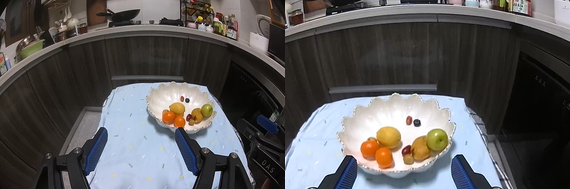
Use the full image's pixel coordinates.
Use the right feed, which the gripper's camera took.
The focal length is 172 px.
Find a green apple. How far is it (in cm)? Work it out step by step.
Location: (436, 139)
Endpoints: (426, 141), (448, 139)
Apparent span = sqrt((448 - 426)^2 + (141 - 139)^2) = 22 px
True span ≈ 4.7 cm
Distance from the camera = focal length * true span / apparent span = 172 * 4.7 / 22 = 36.7 cm
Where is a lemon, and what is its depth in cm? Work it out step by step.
Location: (388, 137)
Endpoints: (376, 137), (400, 137)
Apparent span = 400 - 376 = 24 px
True span ≈ 5.7 cm
Distance from the camera = focal length * true span / apparent span = 172 * 5.7 / 24 = 40.9 cm
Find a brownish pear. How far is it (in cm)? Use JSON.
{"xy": [420, 148], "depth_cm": 36.6}
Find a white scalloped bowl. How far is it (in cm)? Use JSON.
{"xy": [368, 118], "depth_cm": 48.6}
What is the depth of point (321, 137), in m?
0.464
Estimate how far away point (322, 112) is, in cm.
57.4
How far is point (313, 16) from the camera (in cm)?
109.2
